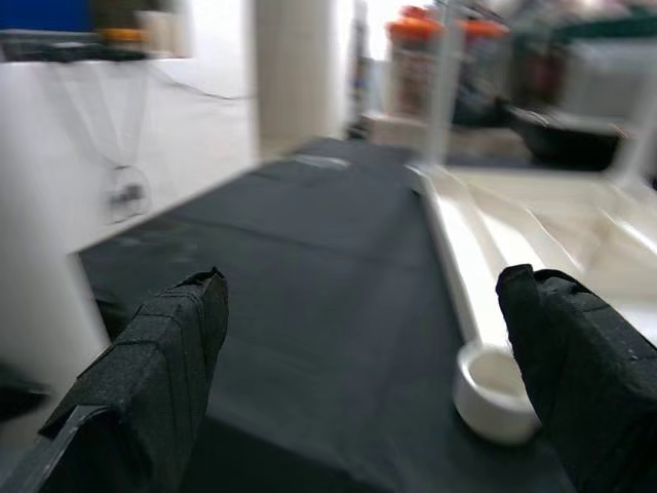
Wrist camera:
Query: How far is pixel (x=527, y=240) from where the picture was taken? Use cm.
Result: 49.9
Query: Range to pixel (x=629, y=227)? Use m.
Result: 0.530
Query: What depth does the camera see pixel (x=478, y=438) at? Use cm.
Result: 28.3
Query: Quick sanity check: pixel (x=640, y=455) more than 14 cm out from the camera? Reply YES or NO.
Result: NO
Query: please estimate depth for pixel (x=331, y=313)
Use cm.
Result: 41.0
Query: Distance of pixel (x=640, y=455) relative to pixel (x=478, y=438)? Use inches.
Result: 9.8
